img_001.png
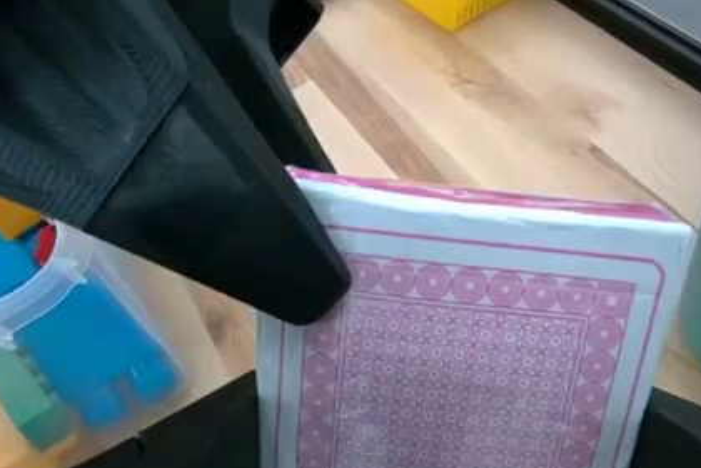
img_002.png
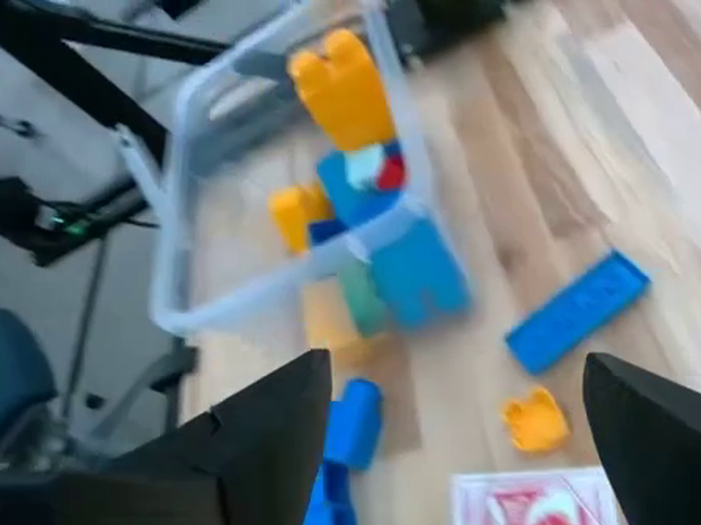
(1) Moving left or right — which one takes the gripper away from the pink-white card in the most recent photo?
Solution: left
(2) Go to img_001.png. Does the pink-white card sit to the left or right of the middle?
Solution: right
